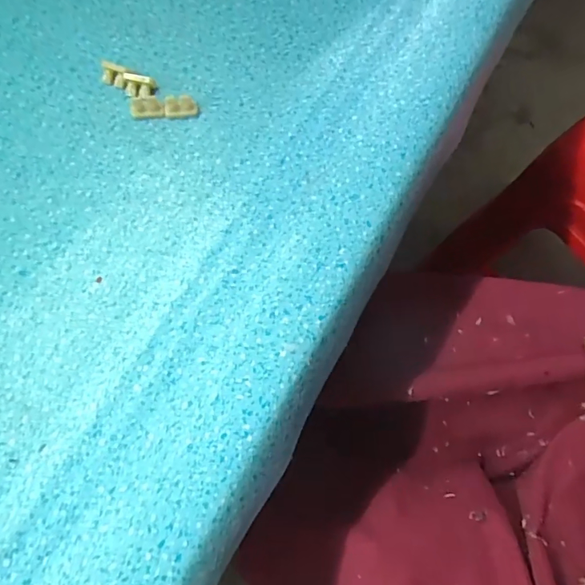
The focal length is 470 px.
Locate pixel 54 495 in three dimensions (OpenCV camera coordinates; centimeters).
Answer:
(-9.5, 8.1, 18.9)

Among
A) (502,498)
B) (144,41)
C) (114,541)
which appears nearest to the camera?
(114,541)

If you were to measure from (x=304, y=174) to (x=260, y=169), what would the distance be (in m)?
0.024

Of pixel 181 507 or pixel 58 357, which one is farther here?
pixel 58 357

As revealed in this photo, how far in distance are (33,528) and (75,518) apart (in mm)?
16

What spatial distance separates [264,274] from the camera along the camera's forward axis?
227mm

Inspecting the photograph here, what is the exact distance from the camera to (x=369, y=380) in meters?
0.332

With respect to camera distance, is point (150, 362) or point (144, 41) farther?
point (144, 41)

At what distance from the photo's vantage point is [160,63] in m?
0.271

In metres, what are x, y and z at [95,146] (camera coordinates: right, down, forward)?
(-0.103, -0.077, 0.249)

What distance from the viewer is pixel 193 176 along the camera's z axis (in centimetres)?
24.5

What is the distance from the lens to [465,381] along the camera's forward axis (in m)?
0.314

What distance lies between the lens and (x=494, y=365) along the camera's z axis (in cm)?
32.0

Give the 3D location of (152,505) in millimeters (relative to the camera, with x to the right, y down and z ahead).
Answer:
(-56, 85, 189)

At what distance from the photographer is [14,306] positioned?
0.711 ft

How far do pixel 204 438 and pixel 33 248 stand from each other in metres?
0.123

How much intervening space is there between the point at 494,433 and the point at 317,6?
31.4cm

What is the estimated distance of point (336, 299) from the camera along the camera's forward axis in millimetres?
224

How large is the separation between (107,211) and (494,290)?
0.287 metres

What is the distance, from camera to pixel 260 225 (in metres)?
0.236

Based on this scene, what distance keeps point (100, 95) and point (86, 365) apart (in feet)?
0.495

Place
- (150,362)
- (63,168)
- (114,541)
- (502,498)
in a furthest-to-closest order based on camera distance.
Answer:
(502,498) > (63,168) > (150,362) > (114,541)

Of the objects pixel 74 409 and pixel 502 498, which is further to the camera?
pixel 502 498
